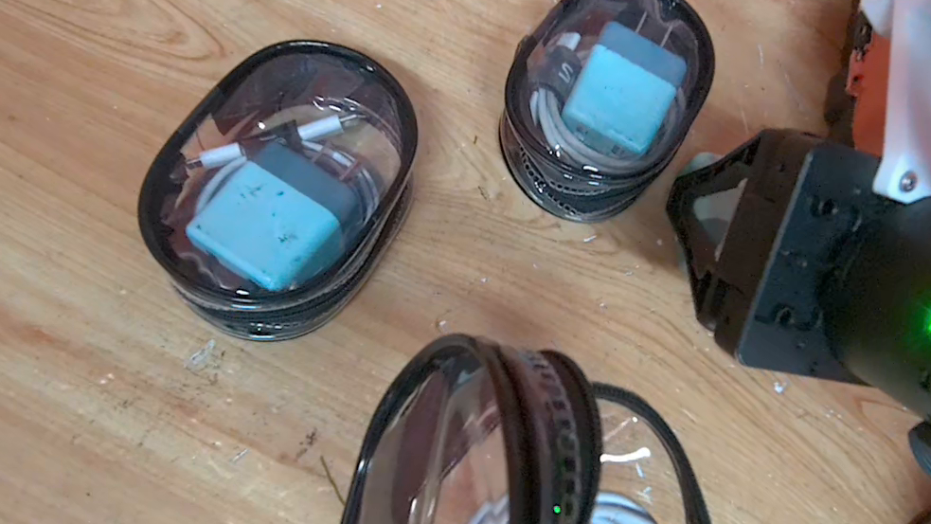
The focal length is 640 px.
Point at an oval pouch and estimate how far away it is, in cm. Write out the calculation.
Position in the image: (274, 197)
Edge pixels: (188, 302), (386, 70)
Size in the image = sqrt((386 - 188)^2 + (302 - 70)^2) = 305 px
True size ≈ 10.5 cm
Depth = focal length * true size / size in the image = 640 * 10.5 / 305 = 22.0 cm
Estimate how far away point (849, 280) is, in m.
0.187
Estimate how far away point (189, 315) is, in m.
0.234
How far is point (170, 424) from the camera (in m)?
0.221
